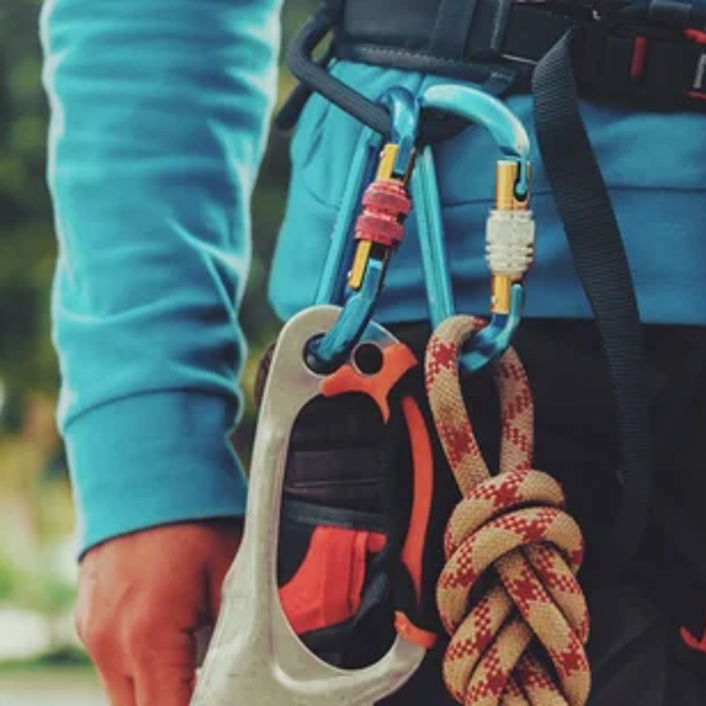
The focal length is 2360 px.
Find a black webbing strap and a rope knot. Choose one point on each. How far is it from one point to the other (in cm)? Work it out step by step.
Black webbing strap: pixel (597, 280), depth: about 91.8 cm
Rope knot: pixel (505, 558), depth: about 90.7 cm
Difference in the image plane: about 11.3 cm
Depth difference = 91.8 - 90.7 = 1.1 cm
Distance = sqrt(difference in the image plane^2 + depth difference^2) = sqrt(11.3^2 + 1.1^2) = 11.4 cm
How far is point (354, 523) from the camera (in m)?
0.944
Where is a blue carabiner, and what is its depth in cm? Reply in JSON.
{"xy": [503, 209], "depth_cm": 92.0}
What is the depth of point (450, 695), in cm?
93.9
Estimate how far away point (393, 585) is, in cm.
93.2
